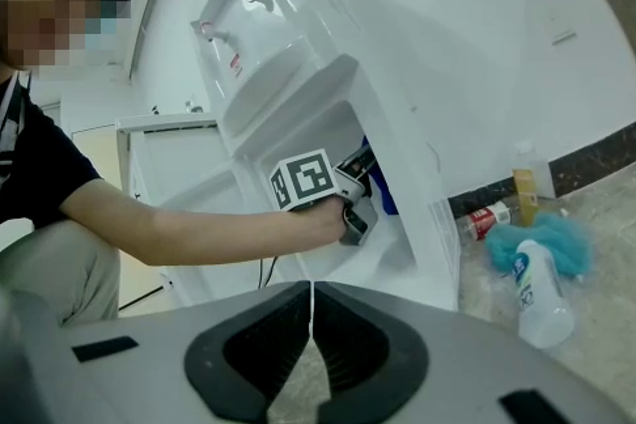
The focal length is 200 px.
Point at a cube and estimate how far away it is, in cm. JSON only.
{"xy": [309, 182], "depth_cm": 26.5}
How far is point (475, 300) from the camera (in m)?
0.239
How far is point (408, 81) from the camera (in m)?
0.439
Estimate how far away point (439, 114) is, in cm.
42.2
